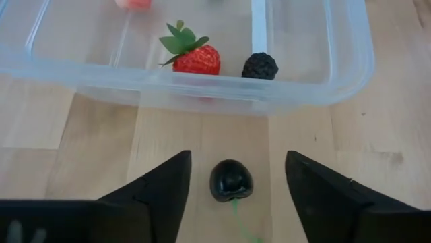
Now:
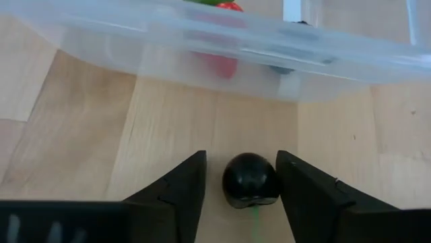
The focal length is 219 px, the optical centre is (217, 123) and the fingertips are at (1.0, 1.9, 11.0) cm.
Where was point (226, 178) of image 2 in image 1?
[212, 179]
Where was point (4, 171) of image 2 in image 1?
[45, 187]
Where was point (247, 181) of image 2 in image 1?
[227, 181]
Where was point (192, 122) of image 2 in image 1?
[184, 137]
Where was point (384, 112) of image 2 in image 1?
[339, 116]
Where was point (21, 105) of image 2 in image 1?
[52, 137]
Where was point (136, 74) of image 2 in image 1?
[138, 106]
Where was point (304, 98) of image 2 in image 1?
[272, 112]
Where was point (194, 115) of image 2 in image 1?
[185, 132]
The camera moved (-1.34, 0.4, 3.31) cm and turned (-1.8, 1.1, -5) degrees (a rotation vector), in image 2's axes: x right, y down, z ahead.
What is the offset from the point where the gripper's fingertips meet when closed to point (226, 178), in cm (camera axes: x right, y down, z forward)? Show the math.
Match in image 1: (212, 179)
Lens distortion: small
Corrected for the turn = (212, 179) rotated by (1.8, -1.1, 5) degrees = (203, 171)
Disparity in x = 203 - 226 = -23 px
Pixels from centre = 203 - 217 = -14 px
Depth = (focal length * move right - pixels from centre * move ahead) / disparity = (219 * (-1.34) - (-14) * 3.31) / (-23) = (-293.46 - (-46.34)) / (-23) = -247.12 / (-23) = 10.7 cm
Right of the camera = (x - centre x) * depth / focal length = (226 - 217) * 10.7 / 219 = 0.4 cm
Down from the camera = (y - centre y) * depth / focal length = (178 - 123) * 10.7 / 219 = 2.7 cm
From the fingertips = (right, down, depth) - fingertips = (0.4, 2.7, 10.7) - (1.0, 1.9, 11.0) = (-0.6, 0.8, -0.3) cm
Is that point where the fingertips would close? yes
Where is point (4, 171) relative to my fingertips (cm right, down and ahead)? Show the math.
Match in image 1: (45, 187)
Lens distortion: small
Corrected for the turn = (45, 187) rotated by (1.8, -1.1, 5) degrees = (35, 165)
Disparity in x = 35 - 4 = 31 px
Pixels from centre = 35 - 217 = -182 px
Depth = (focal length * move right - pixels from centre * move ahead) / disparity = (219 * (-1.34) - (-182) * 3.31) / 31 = (-293.46 - (-602.42)) / 31 = 308.96 / 31 = 10.0 cm
Right of the camera = (x - centre x) * depth / focal length = (4 - 217) * 10.0 / 219 = -9.7 cm
Down from the camera = (y - centre y) * depth / focal length = (171 - 123) * 10.0 / 219 = 2.2 cm
From the fingertips = (right, down, depth) - fingertips = (-9.7, 2.2, 10.0) - (1.0, 1.9, 11.0) = (-10.7, 0.3, -1.0) cm
Is that point where the fingertips would close? no
